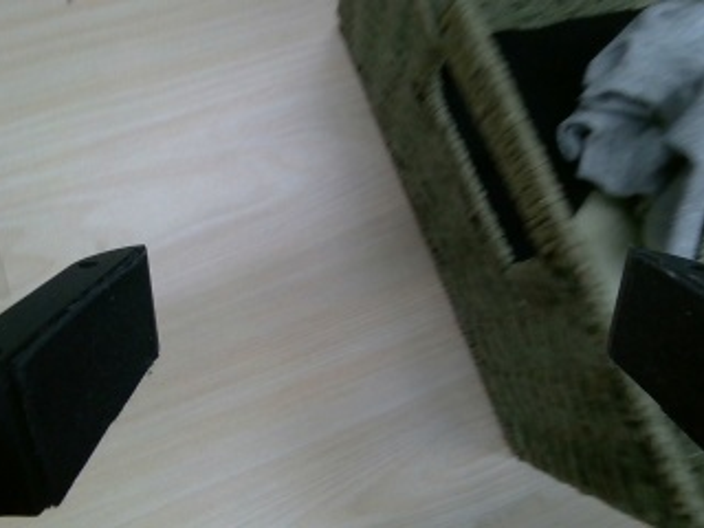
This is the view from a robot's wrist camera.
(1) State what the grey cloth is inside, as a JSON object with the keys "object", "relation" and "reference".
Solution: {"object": "grey cloth", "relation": "in", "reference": "woven basket"}
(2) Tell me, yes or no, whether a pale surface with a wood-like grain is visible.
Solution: Yes, it is visible.
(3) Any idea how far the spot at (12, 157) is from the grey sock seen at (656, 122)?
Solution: Roughly 12.4 inches.
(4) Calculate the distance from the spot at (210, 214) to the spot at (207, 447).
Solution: Roughly 4.6 inches.
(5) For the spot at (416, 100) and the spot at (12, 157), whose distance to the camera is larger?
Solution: The spot at (12, 157).
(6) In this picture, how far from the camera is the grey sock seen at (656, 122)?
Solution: Roughly 8.4 inches.
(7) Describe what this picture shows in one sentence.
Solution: A greenish-brown woven basket with a slot in its side and grey cloth inside sits on a pale wood-grained surface, with two black gripper fingers at the left and right edges.
